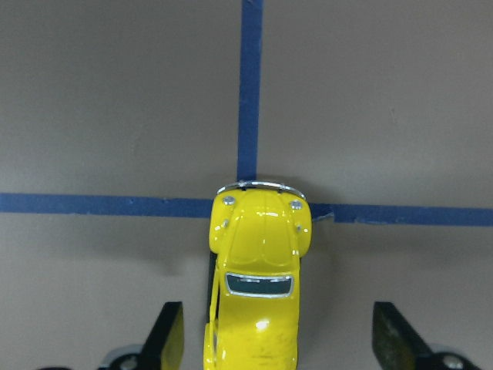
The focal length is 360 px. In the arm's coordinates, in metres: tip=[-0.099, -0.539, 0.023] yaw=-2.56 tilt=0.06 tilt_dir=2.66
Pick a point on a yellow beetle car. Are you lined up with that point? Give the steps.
Yellow beetle car: at (260, 219)
Where the gripper would land: (276, 314)
Gap right in the picture ≈ -0.006 m
Gap up in the picture ≈ 0.045 m
Picture right, in the arm's axes = (cos(yaw), sin(yaw)) = (cos(-2.56), sin(-2.56)) = (-0.836, -0.549)
Picture up, in the arm's axes = (-sin(yaw), cos(yaw)) = (0.549, -0.836)
Move = gap right × picture right + gap up × picture up = -0.006 × (-0.836, -0.549) + 0.045 × (0.549, -0.836) = (0.030, -0.034) m
Target = tip + move = (-0.099, -0.539) + (0.030, -0.034) = (-0.069, -0.573) m
Distance to move = √(0.030² + (-0.034)²) = 0.045 m
Lined up (within 0.02 m)? 0.045 ≥ 0.02, so no
